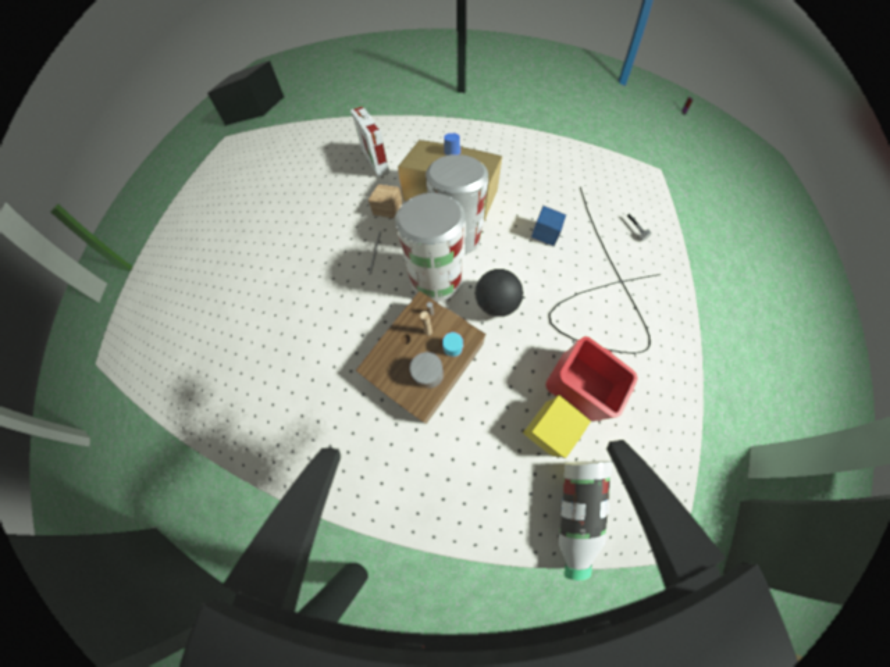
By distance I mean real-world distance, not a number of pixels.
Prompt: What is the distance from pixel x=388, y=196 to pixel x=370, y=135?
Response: 4.3 inches

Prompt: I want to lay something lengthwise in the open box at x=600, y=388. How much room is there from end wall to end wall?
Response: 2.8 inches

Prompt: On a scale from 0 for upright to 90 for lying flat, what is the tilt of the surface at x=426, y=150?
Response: 90 deg

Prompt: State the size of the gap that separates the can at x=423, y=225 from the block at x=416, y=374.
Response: 0.3 inches

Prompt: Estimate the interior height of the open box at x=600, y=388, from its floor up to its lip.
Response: 1.9 inches

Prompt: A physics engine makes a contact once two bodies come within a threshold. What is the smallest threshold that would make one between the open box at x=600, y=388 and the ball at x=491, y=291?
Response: 2.9 inches

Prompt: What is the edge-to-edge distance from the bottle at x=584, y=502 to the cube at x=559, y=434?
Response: 0.4 inches

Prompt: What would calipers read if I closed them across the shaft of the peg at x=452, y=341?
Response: 0.7 inches

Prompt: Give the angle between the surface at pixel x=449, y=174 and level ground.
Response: 0 deg

